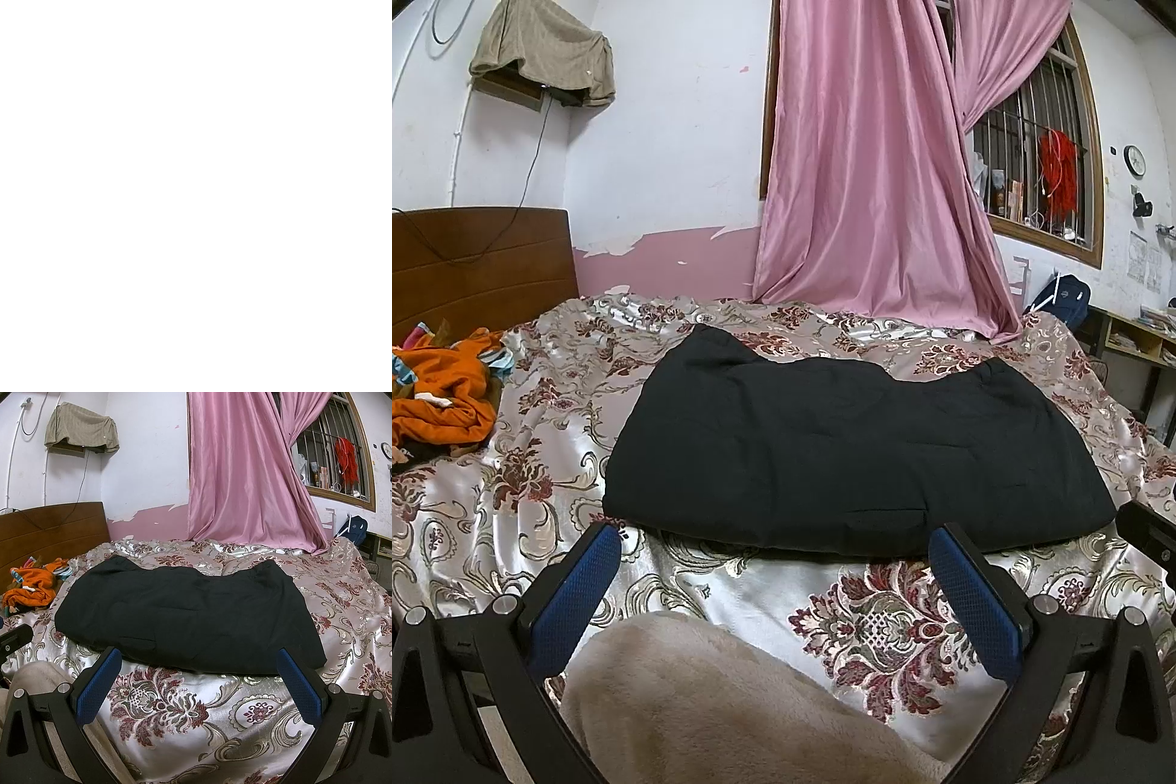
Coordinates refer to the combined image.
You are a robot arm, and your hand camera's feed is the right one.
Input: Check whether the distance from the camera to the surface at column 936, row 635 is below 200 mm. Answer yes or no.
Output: no
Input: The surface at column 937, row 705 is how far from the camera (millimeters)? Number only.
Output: 196
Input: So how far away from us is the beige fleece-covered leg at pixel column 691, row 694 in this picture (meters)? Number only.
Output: 0.119
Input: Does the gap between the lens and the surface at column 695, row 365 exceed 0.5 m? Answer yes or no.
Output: no
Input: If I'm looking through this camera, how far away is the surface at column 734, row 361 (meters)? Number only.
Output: 0.415
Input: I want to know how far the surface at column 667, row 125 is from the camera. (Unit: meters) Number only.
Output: 1.255
